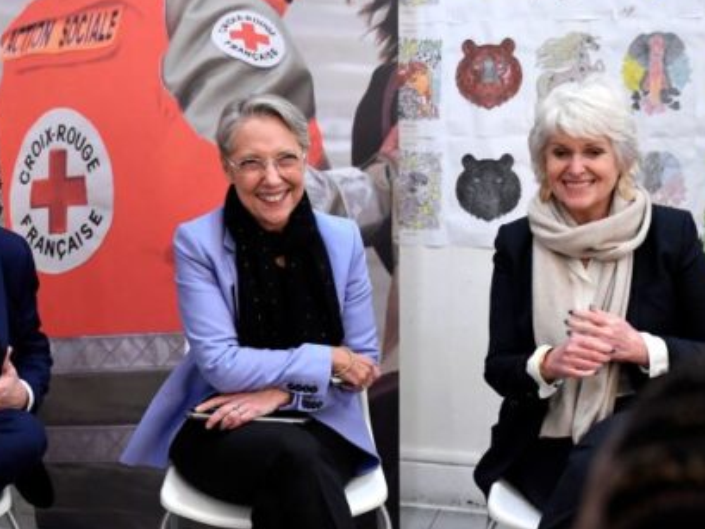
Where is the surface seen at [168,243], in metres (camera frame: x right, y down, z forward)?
(-0.51, -0.06, 3.03)

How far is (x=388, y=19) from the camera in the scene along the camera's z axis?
2.93 metres

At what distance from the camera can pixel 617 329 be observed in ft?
7.36

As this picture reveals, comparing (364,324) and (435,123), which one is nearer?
(364,324)

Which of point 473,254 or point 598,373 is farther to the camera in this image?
point 473,254

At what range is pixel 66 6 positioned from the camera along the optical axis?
2.96 metres

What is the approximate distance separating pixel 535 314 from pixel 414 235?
969mm

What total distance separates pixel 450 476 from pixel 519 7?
4.63ft

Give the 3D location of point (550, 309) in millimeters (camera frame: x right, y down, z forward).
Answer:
(418, 95, 2389)

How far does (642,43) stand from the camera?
308 cm

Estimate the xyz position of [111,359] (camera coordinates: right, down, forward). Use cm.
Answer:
(-68, 27, 308)

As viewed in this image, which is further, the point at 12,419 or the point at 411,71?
the point at 411,71

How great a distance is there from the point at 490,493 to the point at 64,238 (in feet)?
4.61

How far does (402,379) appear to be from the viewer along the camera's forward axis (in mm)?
3438

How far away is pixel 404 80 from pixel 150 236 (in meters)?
0.86

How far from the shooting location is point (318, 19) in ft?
9.64

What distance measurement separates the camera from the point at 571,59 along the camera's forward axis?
123 inches

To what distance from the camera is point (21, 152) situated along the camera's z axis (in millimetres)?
3012

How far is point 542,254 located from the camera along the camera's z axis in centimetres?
242

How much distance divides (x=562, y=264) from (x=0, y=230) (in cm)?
127

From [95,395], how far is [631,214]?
1.58 metres
